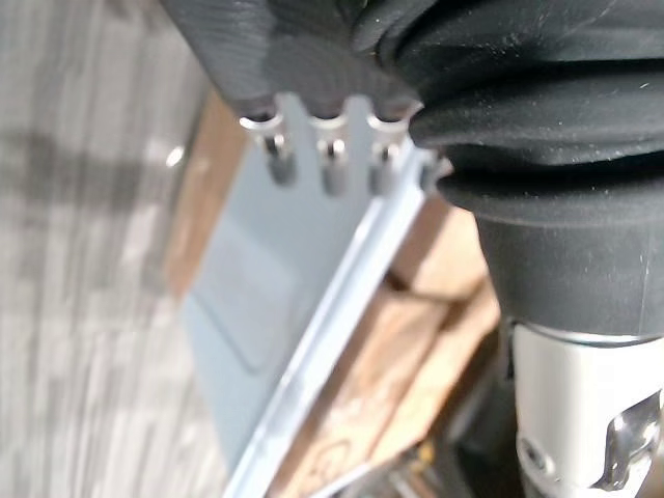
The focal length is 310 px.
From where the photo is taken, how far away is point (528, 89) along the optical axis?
1.94 inches

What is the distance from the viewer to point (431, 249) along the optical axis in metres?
0.25

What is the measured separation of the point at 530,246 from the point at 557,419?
4.3cm

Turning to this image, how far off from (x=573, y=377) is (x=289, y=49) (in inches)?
4.05

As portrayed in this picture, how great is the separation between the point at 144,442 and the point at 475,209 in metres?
1.13

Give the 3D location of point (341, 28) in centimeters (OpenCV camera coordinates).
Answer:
(0.0, -5.6, 7.6)

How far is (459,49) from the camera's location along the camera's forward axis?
0.187ft

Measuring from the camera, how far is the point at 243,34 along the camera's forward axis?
0.08 metres

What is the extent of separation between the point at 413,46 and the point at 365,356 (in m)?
0.24

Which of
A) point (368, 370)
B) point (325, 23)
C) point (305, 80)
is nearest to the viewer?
point (325, 23)

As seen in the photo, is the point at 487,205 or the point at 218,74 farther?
the point at 218,74

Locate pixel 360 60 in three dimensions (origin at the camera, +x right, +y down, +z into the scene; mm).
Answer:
(5, -55, 88)

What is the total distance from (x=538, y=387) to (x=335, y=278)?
0.17m

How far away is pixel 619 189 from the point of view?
0.05 metres

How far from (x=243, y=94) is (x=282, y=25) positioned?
3.0 centimetres

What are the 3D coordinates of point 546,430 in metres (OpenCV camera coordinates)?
(0.049, 0.041, 0.075)

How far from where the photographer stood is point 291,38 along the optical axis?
0.08 m

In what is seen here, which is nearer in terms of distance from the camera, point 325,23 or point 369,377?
point 325,23

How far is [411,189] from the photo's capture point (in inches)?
8.26

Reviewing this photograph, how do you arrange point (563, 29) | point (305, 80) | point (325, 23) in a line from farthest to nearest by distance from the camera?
point (305, 80), point (325, 23), point (563, 29)

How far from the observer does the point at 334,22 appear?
7.4cm

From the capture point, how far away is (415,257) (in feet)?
0.85

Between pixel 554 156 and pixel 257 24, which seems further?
pixel 257 24
